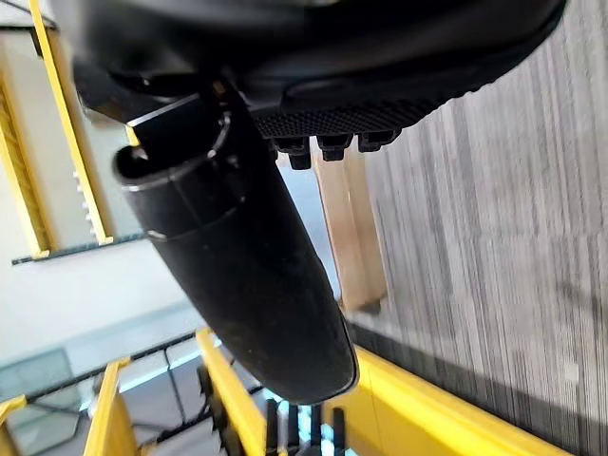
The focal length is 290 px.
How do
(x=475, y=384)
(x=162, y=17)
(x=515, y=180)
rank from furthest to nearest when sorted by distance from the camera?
(x=475, y=384) > (x=515, y=180) > (x=162, y=17)

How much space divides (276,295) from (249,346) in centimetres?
1.7

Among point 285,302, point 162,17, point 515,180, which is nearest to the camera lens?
point 162,17

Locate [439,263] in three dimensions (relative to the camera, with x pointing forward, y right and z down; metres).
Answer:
(0.765, 0.363, 0.071)

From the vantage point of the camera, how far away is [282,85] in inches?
2.43

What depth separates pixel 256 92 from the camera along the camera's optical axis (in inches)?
2.45

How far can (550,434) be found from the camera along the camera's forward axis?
59.5 centimetres

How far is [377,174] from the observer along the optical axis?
2.936ft

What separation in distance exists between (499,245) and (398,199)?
0.962ft

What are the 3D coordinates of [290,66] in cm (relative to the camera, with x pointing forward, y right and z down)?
(5.8, -0.3, -3.4)

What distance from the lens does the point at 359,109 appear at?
7.1 cm

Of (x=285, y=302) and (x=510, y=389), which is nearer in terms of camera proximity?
(x=285, y=302)

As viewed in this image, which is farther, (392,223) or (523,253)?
(392,223)

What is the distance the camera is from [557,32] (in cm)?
46.5

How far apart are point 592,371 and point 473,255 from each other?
0.290m

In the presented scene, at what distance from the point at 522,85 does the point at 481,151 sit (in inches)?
5.22

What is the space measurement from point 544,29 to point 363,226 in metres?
0.873

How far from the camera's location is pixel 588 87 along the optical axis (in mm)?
448

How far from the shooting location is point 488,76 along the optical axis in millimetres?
63

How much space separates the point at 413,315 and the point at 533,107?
0.602 metres

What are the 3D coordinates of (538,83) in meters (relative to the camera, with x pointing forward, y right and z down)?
(0.505, 0.415, -0.272)

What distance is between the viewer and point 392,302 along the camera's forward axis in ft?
3.117
